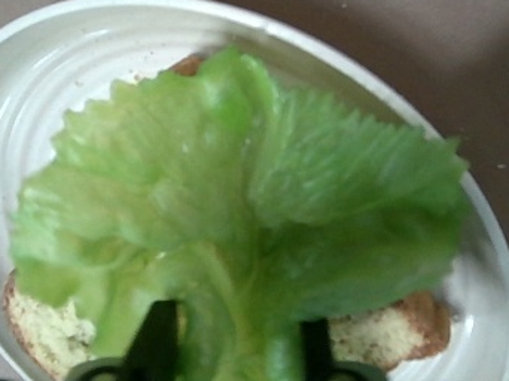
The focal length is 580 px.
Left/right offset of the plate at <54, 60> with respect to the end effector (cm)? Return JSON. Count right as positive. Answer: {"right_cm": -5.6}
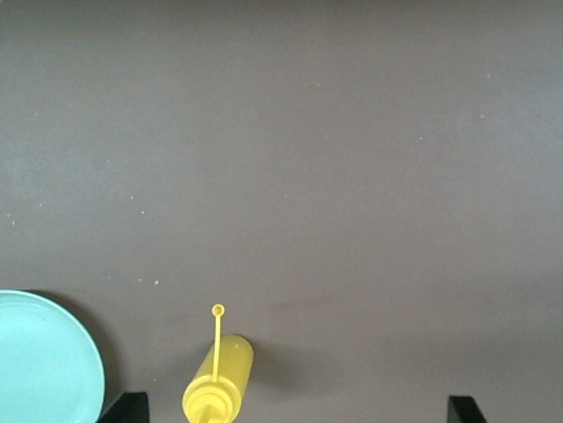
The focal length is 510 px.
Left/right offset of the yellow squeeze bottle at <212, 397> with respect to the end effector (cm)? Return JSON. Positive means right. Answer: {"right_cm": -8.7}
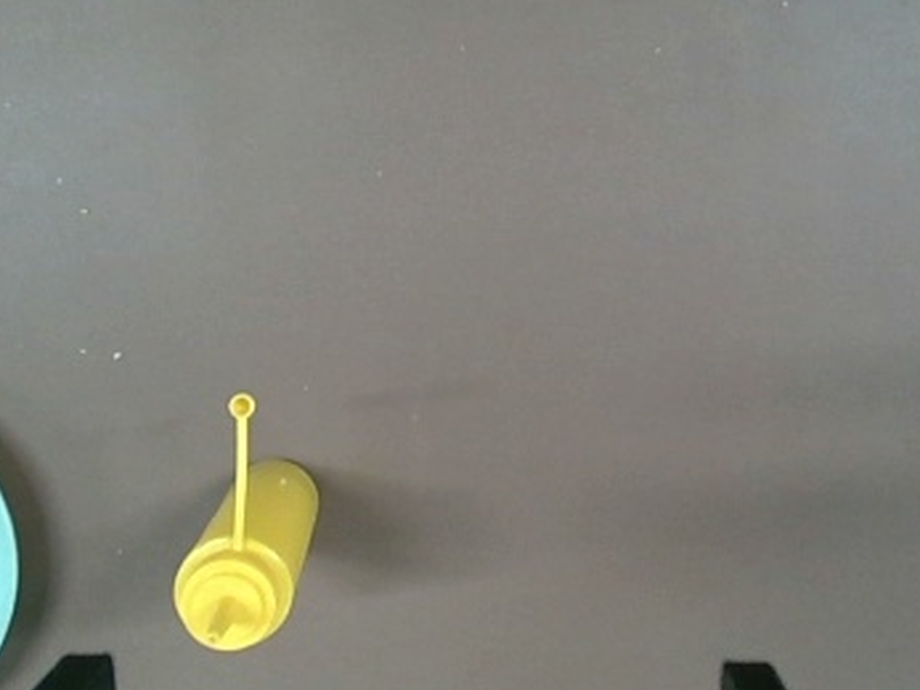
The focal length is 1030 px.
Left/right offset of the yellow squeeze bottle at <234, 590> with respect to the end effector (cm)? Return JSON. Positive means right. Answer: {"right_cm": -9.1}
